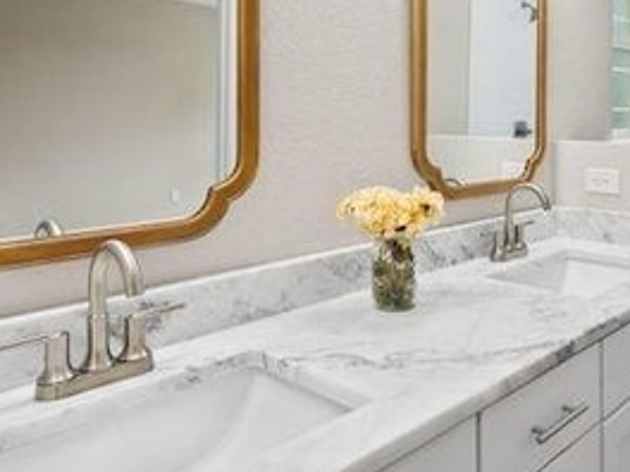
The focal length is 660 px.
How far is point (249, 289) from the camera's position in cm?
133

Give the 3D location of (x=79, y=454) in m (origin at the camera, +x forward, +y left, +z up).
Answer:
(1.05, 0.29, -0.28)

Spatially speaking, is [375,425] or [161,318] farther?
[161,318]

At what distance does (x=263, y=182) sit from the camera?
1376 mm

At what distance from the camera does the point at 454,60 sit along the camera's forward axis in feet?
5.56

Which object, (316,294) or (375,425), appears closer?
(375,425)

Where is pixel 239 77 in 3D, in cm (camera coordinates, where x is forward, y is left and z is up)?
(130, 13, 31)

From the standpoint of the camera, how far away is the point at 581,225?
6.47 ft

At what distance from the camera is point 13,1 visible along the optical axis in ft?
3.58

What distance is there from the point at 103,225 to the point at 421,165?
75 cm

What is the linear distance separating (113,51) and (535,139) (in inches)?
50.3

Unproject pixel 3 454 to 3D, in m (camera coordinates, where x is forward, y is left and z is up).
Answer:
(0.99, 0.36, -0.26)

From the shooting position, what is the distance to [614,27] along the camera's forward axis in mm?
2305

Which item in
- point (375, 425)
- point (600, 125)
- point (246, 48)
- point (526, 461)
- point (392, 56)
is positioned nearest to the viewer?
point (375, 425)

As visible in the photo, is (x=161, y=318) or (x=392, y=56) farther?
(x=392, y=56)

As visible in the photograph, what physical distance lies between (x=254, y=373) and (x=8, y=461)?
1.08ft

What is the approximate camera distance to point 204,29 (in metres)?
1.27

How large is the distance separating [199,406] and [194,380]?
0.04m

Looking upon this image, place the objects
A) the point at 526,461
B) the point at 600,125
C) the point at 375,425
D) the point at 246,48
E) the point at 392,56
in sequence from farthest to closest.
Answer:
the point at 600,125 → the point at 392,56 → the point at 246,48 → the point at 526,461 → the point at 375,425

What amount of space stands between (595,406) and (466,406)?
45 cm

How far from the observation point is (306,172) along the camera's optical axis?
1440mm

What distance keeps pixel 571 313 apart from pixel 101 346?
807mm

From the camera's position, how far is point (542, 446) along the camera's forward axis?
1100mm
